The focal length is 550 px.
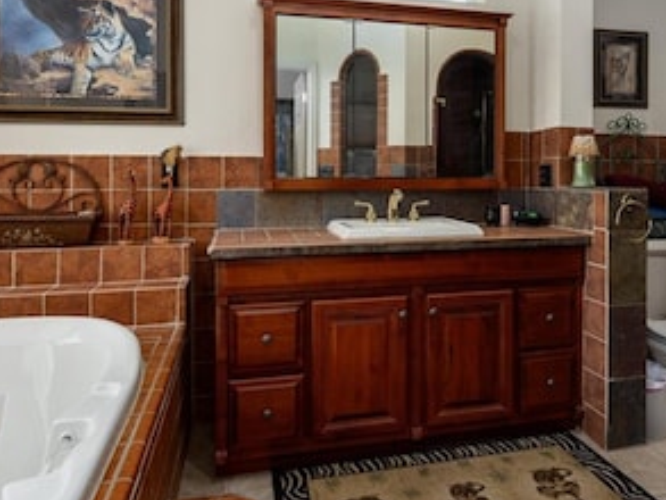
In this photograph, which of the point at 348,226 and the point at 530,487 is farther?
the point at 348,226

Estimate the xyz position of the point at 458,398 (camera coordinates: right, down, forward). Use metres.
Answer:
(0.52, 0.58, 2.25)

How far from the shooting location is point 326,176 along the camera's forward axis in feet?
8.25

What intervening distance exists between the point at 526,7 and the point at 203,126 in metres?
1.73

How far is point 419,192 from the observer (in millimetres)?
2636

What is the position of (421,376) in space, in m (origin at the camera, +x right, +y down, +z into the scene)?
(0.36, 0.48, 2.22)

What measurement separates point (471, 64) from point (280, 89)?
94cm

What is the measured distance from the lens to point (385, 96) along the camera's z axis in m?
2.50

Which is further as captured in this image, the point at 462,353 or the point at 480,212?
the point at 480,212

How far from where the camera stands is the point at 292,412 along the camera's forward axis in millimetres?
2152

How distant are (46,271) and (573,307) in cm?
209

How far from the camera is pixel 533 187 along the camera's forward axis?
265cm

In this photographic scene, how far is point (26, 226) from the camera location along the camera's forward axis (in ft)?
7.40

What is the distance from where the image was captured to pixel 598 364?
2.22 metres

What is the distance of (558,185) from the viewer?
8.22 ft

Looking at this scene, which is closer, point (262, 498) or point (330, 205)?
point (262, 498)

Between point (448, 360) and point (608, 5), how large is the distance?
2084 millimetres

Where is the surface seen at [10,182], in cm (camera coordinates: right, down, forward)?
(-130, -30, 239)

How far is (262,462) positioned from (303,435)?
0.56 feet

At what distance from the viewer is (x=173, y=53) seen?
239 cm

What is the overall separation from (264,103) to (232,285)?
86 cm
